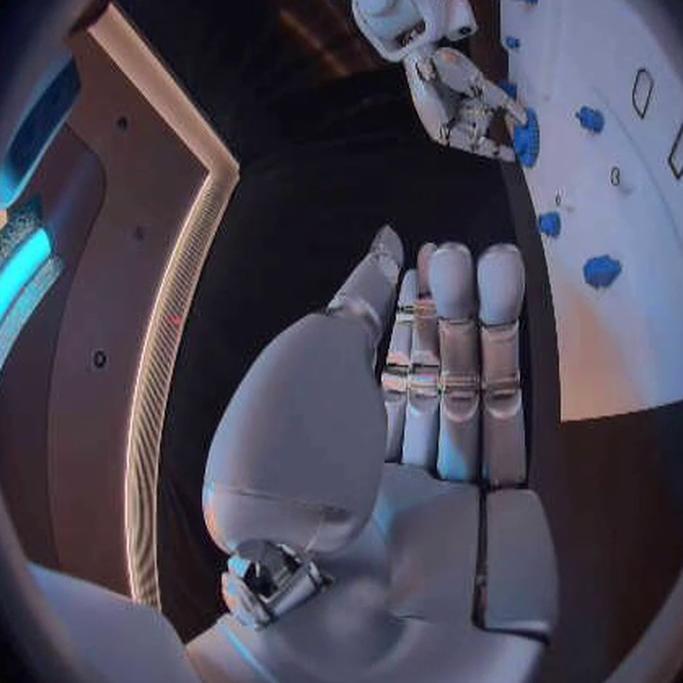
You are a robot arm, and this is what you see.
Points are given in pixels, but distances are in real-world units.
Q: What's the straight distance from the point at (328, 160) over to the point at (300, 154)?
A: Approximately 9.1 inches
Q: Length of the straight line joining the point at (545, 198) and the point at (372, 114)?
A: Approximately 36.3 inches
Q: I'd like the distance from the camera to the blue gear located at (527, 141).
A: Approximately 6.0 inches
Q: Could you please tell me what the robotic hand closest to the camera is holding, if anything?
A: The hand closest to the camera is not holding anything.
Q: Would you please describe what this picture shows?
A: A grey robotic hand with its fingers extended fills the foreground, while another robotic hand at the top reaches toward a blue piece on a white panel, with a glowing light strip on the left.
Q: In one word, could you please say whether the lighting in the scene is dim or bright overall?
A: Dim
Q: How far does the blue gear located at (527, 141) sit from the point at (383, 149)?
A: Approximately 27.8 inches
